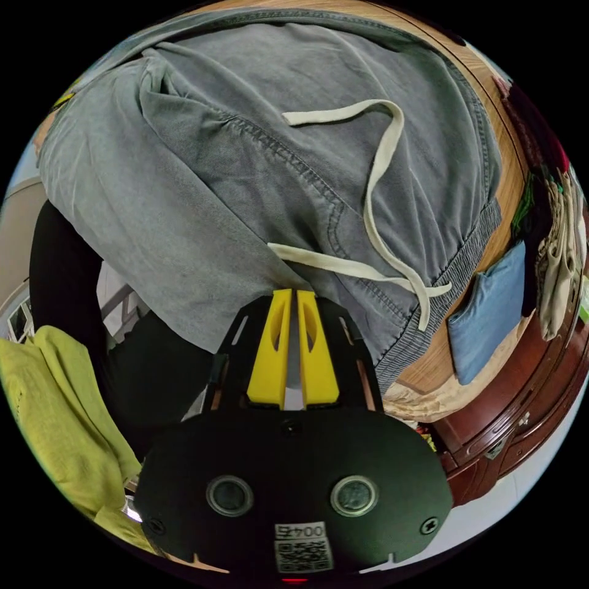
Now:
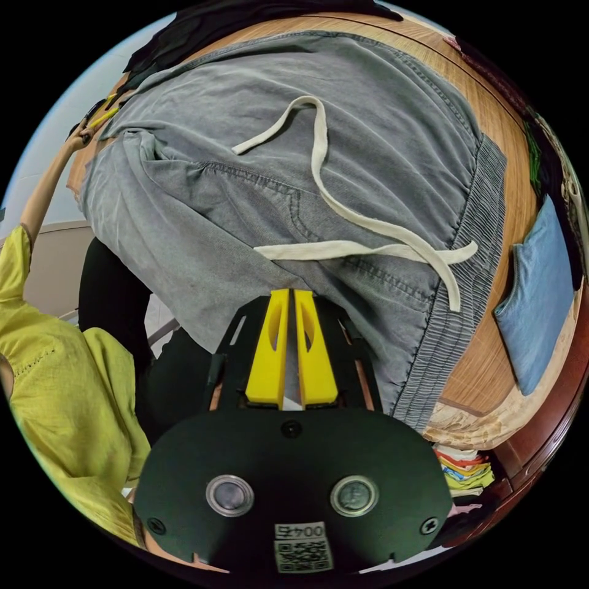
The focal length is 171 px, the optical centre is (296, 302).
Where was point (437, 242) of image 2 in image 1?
[426, 278]
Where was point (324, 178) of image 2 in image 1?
[372, 201]
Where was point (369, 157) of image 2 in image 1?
[411, 195]
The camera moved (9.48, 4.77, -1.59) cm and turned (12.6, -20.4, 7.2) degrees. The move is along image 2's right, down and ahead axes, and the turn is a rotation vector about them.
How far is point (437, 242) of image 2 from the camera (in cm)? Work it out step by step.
In image 1: (426, 278)
Lens distortion: too large to triangulate
Estimated depth ≈ 16.1 cm
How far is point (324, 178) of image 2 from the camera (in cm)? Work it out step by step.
In image 1: (372, 201)
Lens distortion: too large to triangulate
Estimated depth ≈ 16.5 cm
